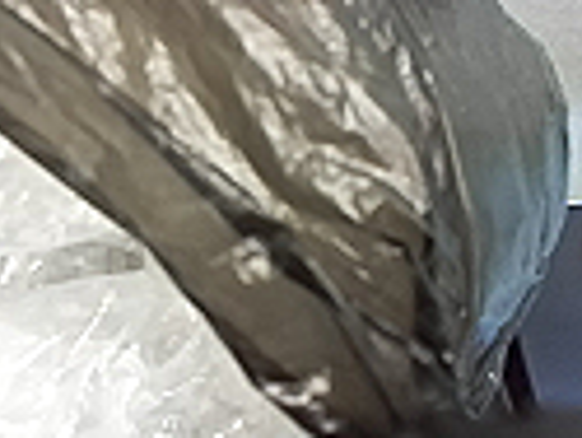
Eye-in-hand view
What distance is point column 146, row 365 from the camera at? around 145 mm
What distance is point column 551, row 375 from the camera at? around 428 mm
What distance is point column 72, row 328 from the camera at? around 149 mm
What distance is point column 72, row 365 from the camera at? around 147 mm
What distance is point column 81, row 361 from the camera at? around 147 mm
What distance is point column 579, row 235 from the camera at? around 475 mm
